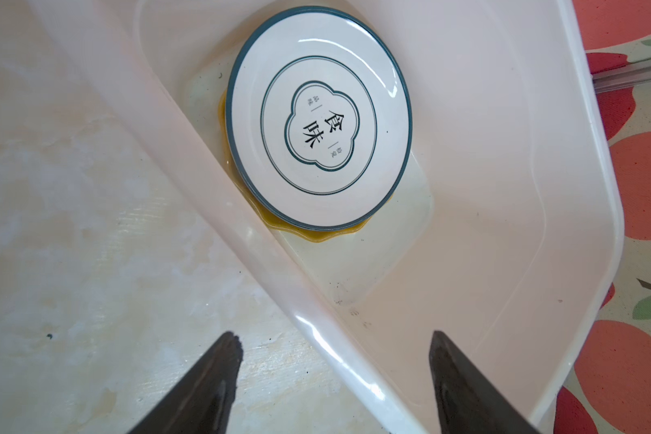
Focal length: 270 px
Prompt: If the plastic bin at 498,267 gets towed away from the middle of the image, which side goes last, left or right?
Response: Left.

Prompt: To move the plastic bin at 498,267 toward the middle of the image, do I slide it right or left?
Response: Left.

